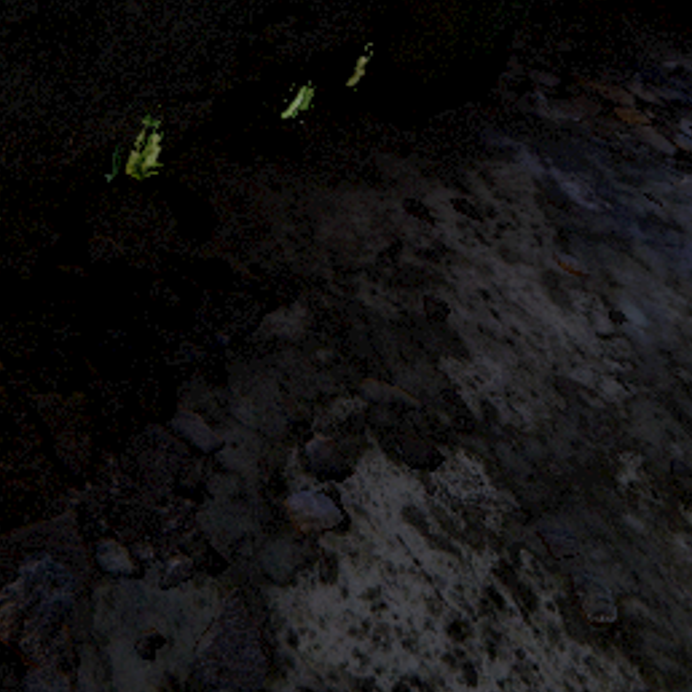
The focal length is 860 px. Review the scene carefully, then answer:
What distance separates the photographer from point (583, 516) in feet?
13.1

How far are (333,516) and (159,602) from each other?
2.50 ft

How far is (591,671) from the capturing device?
347cm

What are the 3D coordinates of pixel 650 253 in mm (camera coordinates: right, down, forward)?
(1827, -642, 5947)

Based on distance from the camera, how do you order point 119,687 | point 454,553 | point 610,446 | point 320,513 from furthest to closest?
point 610,446 → point 454,553 → point 320,513 → point 119,687

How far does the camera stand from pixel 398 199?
5174mm

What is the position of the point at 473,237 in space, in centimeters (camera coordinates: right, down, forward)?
(69, -66, 521)

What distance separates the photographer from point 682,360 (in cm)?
518

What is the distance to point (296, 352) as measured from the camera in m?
3.90

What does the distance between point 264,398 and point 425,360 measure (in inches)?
36.8

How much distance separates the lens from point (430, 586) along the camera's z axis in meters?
3.39

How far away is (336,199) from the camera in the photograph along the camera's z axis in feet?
16.1

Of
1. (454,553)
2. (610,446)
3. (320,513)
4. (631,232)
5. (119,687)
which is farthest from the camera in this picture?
(631,232)

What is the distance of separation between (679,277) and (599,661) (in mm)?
3025

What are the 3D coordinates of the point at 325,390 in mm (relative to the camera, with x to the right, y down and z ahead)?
(-114, 166, 3821)

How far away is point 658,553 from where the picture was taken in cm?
404

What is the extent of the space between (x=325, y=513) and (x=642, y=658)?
3.97ft

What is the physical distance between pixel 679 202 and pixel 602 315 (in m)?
2.00

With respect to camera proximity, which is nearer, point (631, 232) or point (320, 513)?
point (320, 513)

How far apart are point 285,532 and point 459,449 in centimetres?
100

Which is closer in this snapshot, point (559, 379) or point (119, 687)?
point (119, 687)

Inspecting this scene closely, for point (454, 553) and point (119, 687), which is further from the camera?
point (454, 553)

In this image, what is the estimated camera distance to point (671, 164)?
7.15 meters
